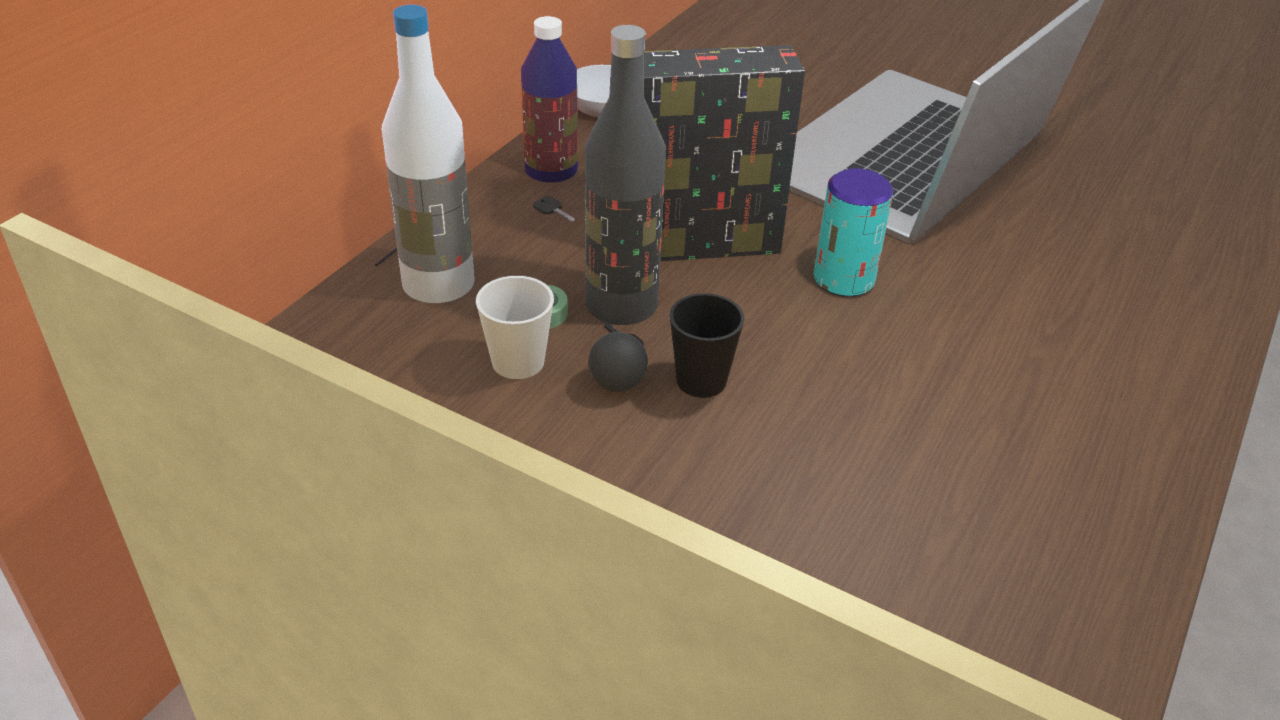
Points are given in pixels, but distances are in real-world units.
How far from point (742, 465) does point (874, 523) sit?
0.418 feet

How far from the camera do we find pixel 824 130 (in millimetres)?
1482

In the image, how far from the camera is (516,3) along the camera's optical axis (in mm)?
1890

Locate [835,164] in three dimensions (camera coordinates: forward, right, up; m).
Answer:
(1.422, 0.236, 0.236)

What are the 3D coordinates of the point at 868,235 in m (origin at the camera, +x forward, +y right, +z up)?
(1.191, 0.231, 0.126)

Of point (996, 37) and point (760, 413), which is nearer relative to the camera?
point (760, 413)

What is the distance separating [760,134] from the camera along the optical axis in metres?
1.20

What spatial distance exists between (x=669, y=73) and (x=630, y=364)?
290mm

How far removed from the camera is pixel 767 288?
4.111ft

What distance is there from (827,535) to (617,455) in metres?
0.20

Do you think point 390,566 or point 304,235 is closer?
point 390,566

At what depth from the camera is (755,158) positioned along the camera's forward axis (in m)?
1.21

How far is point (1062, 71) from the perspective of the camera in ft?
4.65

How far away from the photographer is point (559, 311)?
1.19 metres

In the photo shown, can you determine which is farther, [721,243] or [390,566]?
[721,243]

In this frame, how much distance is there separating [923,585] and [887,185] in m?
0.43

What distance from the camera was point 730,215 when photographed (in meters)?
1.26
